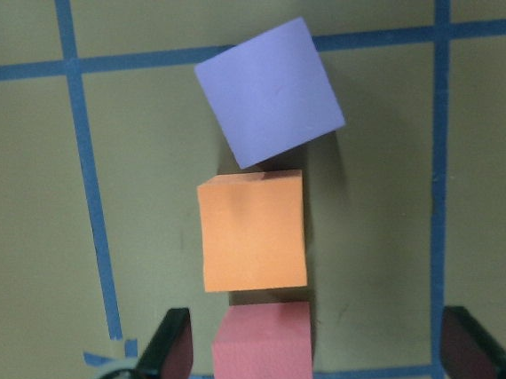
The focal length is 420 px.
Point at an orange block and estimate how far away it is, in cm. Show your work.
Pixel: (249, 210)
Edges: (202, 234), (303, 228)
Span in pixels = sqrt((303 - 202)**2 + (234 - 228)**2) = 101 px
Physical span ~ 5.6 cm
Depth = focal length * physical span / span in pixels = 420 * 5.6 / 101 = 23.3 cm
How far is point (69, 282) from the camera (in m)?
0.302
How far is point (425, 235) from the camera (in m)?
0.289
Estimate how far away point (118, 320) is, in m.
0.308
